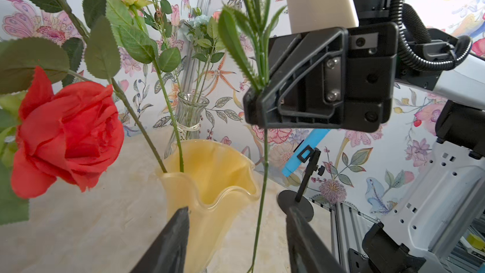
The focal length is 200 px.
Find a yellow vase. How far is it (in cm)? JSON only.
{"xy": [220, 199], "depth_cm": 22.4}
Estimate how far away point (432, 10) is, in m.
0.560
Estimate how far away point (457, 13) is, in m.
0.541
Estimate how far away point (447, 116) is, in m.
0.328
